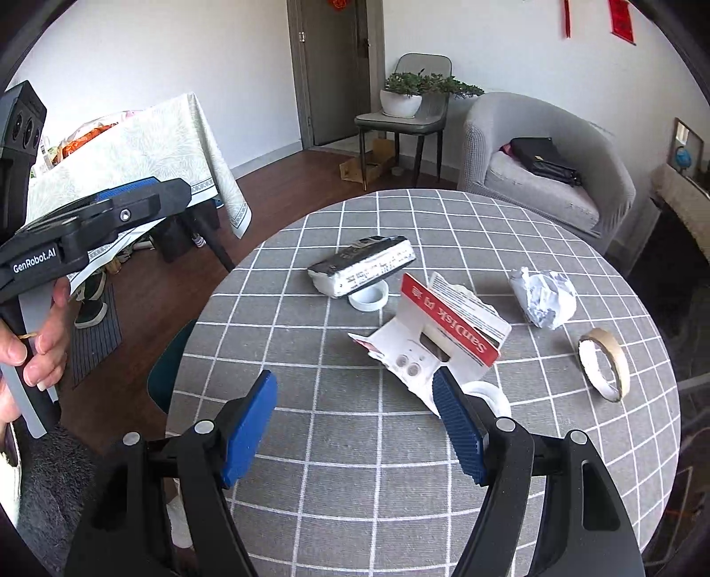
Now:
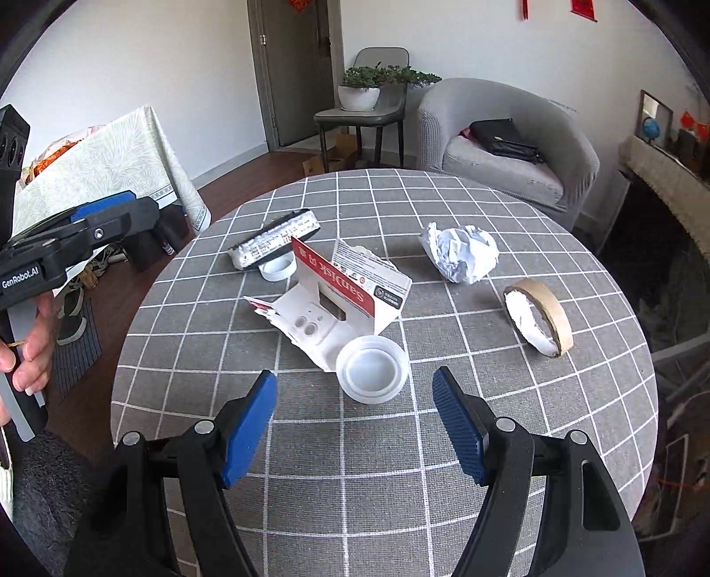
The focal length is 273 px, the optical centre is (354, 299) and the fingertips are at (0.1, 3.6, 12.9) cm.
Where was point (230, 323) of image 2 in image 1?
[320, 356]
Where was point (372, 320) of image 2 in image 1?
[484, 369]
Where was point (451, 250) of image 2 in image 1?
[541, 297]
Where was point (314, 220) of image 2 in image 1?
[411, 251]
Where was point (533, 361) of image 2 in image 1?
[596, 404]
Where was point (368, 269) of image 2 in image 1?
[468, 310]
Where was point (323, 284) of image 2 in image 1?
[431, 326]
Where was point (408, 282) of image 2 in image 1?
[508, 328]
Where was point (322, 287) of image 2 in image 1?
[428, 327]
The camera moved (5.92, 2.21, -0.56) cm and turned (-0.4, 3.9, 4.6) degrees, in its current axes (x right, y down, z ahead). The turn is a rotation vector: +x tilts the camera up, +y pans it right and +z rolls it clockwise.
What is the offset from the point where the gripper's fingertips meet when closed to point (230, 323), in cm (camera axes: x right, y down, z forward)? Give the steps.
Same point in image 1: (320, 356)
Lens distortion: too large to triangulate
Depth ≈ 18.8 cm
Right of the camera ≈ -9.2 cm
Down from the camera ≈ 1.8 cm
Offset = (right, down, depth) - fingertips = (-9.2, 1.8, 18.8) - (0.1, 3.6, 12.9) = (-9.3, -1.8, 5.9) cm
Between the fingers? no
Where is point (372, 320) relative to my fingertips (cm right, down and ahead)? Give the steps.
Same point in image 1: (484, 369)
Lens distortion: too large to triangulate
Depth ≈ 15.6 cm
Right of the camera = (x - centre x) × depth / focal length = (372 - 354) × 15.6 / 273 = 1.0 cm
Down from the camera = (y - centre y) × depth / focal length = (320 - 299) × 15.6 / 273 = 1.2 cm
Offset = (right, down, depth) - fingertips = (1.0, 1.2, 15.6) - (0.1, 3.6, 12.9) = (0.9, -2.4, 2.7) cm
Between the fingers? no
